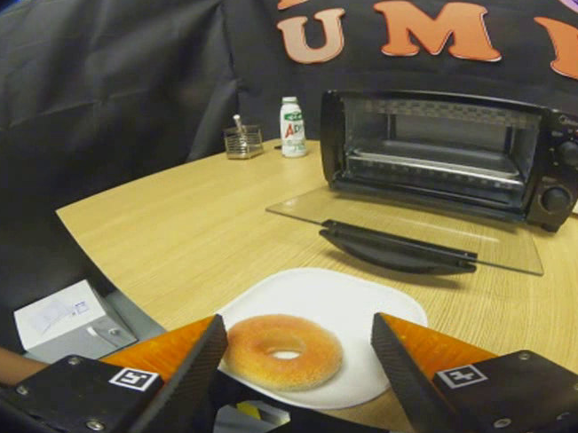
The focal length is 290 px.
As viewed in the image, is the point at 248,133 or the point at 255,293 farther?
the point at 248,133

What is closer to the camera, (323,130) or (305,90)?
(323,130)

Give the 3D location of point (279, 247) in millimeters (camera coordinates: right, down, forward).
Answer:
(-11, 42, 331)

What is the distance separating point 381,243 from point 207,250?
207 millimetres

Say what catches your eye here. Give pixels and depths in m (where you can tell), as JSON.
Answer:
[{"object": "wire holder", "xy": [243, 141]}, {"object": "black toaster oven", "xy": [452, 152], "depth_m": 0.418}, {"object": "wooden table", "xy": [186, 236], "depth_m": 0.380}, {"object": "white box", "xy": [65, 320]}, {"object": "white plate", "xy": [336, 302], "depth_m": 0.224}, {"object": "golden doughnut", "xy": [282, 351]}]

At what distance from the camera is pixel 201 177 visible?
2.118ft

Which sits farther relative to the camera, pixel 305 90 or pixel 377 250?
pixel 305 90

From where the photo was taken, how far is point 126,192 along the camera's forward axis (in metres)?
0.604

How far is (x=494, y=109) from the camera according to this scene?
266 mm

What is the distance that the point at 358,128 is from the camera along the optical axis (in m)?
0.433

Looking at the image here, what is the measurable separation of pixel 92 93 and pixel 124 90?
0.136 metres

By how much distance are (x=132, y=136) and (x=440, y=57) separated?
3.689ft

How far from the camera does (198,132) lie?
1155 millimetres

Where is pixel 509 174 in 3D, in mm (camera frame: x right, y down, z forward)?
(288, -63, 288)

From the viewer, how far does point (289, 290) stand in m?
0.242

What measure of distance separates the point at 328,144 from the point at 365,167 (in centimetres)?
7.1

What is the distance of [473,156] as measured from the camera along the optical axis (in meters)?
0.387

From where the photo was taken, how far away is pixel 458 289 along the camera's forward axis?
22.4cm
